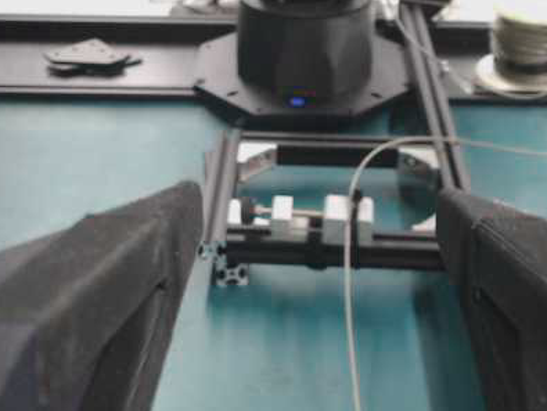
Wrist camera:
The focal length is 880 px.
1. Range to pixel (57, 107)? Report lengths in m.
I'd estimate 0.796 m.
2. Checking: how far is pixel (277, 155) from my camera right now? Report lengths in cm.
It's roughly 68.5 cm from the lens.
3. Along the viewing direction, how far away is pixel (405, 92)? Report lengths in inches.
Depth: 30.6 in.
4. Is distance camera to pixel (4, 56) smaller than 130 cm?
Yep.
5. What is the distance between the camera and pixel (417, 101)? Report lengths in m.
Somewhere near 0.759 m.
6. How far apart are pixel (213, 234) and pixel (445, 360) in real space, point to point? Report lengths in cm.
Just about 16.6 cm.
